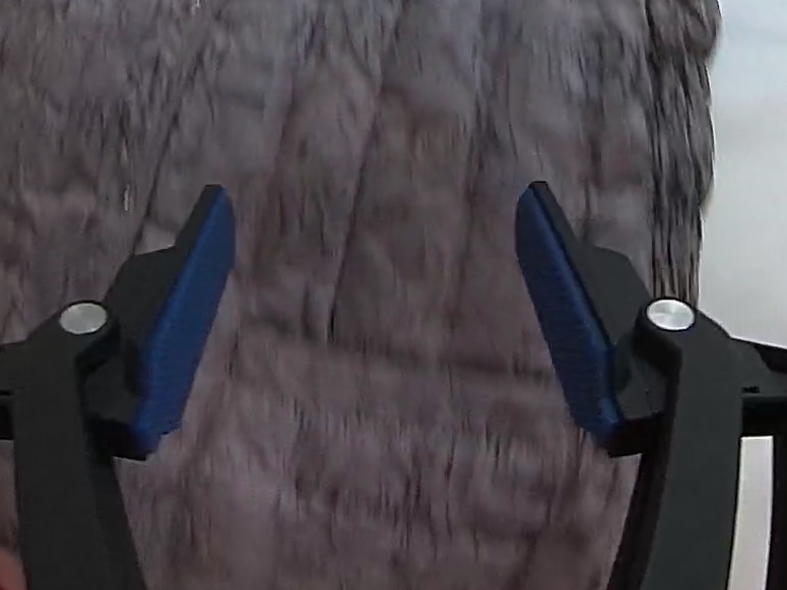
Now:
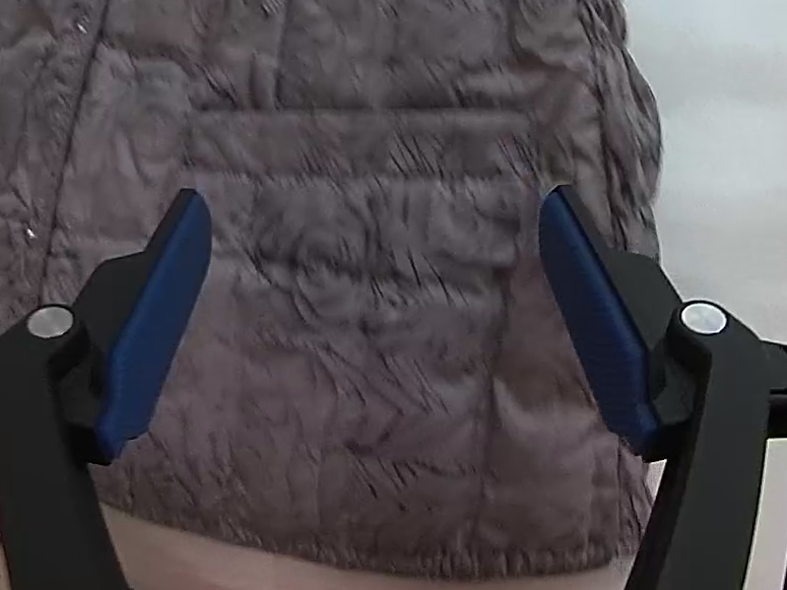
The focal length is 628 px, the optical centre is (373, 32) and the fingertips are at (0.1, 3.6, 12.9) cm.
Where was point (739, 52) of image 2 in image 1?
out of view
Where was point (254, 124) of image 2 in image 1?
[304, 359]
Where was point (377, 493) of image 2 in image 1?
out of view
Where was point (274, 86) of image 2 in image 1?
[328, 321]
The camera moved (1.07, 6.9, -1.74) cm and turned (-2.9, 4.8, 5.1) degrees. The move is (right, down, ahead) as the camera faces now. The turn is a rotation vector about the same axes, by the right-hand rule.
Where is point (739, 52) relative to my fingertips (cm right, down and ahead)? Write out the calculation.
In image 1: out of view, so can't triangulate
Depth by eye: about 19.0 cm
Right of the camera: about 12.6 cm
Down from the camera: about 0.7 cm
Offset = (right, down, depth) - fingertips = (12.6, 0.7, 19.0) - (0.1, 3.6, 12.9) = (12.5, -2.9, 6.1) cm
Between the fingers? no
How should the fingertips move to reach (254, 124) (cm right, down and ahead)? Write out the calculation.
In image 1: (304, 359)
Lens distortion: too large to triangulate
Depth by eye: about 20.4 cm
Right of the camera = (x - centre x) * depth / focal length = (254 - 373) * 20.4 / 628 = -3.9 cm
Down from the camera = (y - centre y) * depth / focal length = (124 - 32) * 20.4 / 628 = 3.0 cm
Offset = (right, down, depth) - fingertips = (-3.9, 3.0, 20.4) - (0.1, 3.6, 12.9) = (-4.0, -0.6, 7.5) cm
Between the fingers? no
